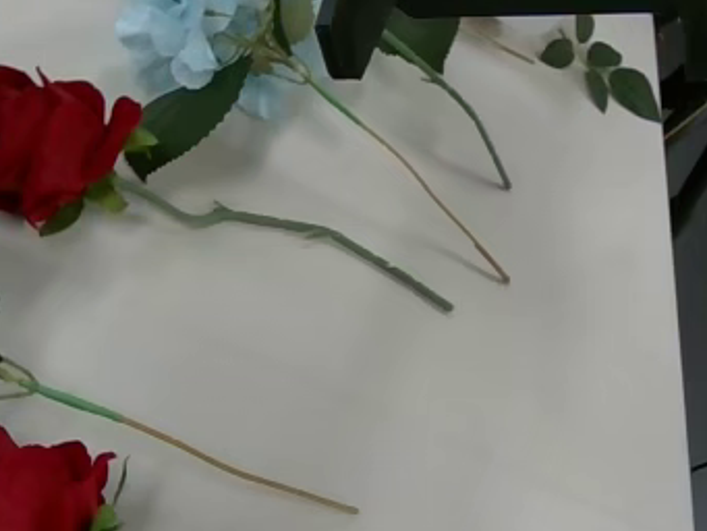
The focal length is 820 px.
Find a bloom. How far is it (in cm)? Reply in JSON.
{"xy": [48, 146], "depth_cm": 38.5}
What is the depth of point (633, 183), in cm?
74.0
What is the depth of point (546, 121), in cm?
72.4
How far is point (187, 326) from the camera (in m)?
0.439
